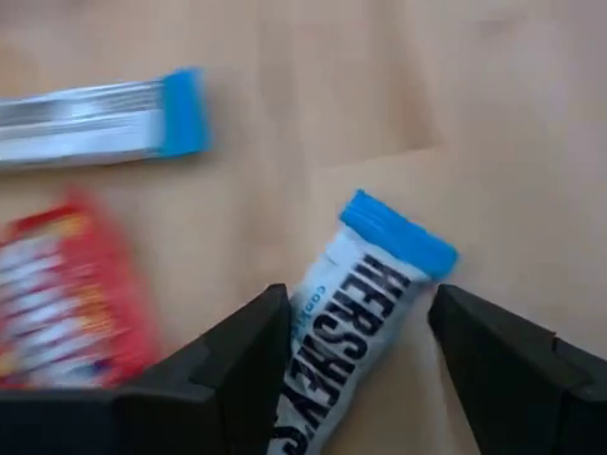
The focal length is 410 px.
> how about the blue-and-white bar at [350, 317], is it farther than 70 millimeters from the camera
Answer yes or no.
yes
> So how far away from us is the point at [196, 105] in this picture (mm)?
124 millimeters
> Give me the range from the camera to the point at [558, 264]. I need it in mm.
100 millimeters
